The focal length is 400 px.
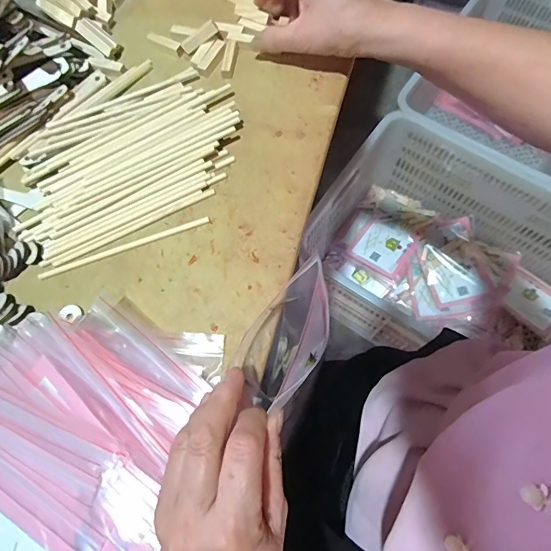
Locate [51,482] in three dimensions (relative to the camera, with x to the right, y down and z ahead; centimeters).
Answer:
(-14.7, 13.6, 26.3)

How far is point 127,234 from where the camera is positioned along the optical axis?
34.8cm

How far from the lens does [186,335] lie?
317 millimetres

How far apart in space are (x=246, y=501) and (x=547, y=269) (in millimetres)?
1069

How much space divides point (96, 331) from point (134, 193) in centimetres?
12.7

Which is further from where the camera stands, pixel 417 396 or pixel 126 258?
pixel 417 396

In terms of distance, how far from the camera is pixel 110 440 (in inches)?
10.57

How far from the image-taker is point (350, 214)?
3.567 feet

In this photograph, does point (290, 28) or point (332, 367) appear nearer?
point (290, 28)

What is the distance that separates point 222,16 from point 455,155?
67.4 centimetres

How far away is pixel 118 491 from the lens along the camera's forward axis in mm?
260

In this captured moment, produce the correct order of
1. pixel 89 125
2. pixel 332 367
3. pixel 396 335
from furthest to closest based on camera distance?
pixel 396 335, pixel 332 367, pixel 89 125

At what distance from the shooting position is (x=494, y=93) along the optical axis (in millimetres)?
329

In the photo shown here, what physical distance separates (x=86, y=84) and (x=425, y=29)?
1.053 ft

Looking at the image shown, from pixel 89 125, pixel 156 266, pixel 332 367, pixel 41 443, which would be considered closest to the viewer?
pixel 41 443

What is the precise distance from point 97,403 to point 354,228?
3.006 feet

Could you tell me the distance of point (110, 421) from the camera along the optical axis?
0.902 ft

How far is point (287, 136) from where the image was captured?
375 mm

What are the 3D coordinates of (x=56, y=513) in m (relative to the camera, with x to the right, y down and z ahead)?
(-0.142, 0.155, 0.261)

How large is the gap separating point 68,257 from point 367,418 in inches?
13.58

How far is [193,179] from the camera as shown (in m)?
0.359

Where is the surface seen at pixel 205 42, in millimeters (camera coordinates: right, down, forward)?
(-71, -238, 411)

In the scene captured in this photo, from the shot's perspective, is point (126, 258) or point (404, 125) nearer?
point (126, 258)
